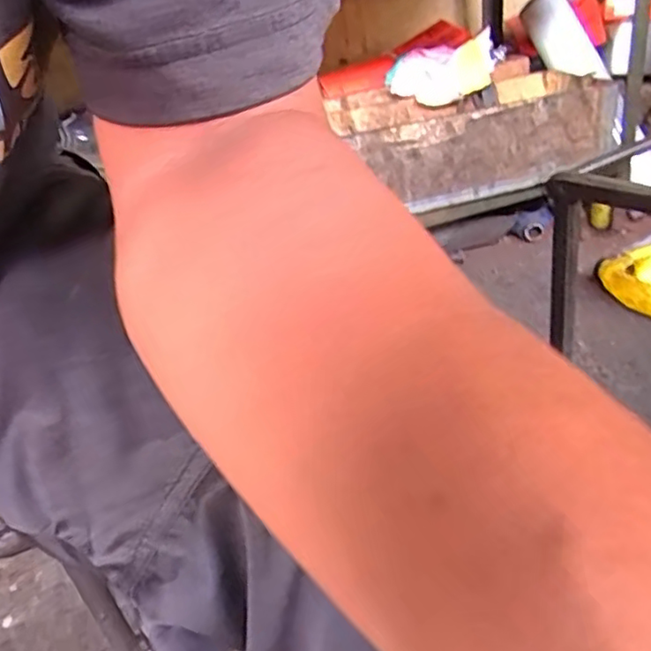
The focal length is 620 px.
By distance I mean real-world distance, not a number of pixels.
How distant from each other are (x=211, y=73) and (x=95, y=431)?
5.09 inches

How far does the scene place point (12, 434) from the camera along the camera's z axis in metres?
0.248

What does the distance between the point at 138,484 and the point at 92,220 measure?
0.484ft

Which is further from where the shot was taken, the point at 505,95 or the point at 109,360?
the point at 505,95

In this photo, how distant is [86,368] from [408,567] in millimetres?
178

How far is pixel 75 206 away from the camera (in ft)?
1.033

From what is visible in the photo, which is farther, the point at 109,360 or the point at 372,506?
the point at 109,360

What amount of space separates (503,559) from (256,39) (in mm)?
164

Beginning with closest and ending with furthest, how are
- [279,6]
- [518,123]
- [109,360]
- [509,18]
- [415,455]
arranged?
[415,455], [279,6], [109,360], [518,123], [509,18]

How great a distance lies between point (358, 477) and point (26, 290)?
0.704ft

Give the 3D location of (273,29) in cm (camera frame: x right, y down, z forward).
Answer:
(-1.5, -8.8, 18.5)

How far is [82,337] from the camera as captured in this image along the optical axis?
0.237 metres

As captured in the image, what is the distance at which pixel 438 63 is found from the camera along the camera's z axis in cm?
116.5

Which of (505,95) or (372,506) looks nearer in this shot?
(372,506)

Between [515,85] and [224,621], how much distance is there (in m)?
1.226

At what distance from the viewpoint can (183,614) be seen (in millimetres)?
232

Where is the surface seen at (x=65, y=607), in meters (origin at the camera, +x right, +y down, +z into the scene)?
(-0.272, 0.295, 0.663)

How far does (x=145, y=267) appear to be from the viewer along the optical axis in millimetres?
178

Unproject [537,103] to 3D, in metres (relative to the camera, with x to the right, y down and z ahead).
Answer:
(0.354, -0.370, 1.026)

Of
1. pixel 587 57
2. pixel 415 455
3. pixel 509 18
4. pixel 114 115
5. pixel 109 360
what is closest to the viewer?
pixel 415 455

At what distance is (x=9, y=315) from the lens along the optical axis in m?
0.257

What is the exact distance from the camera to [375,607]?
0.098 meters

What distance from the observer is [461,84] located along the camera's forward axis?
1153 millimetres
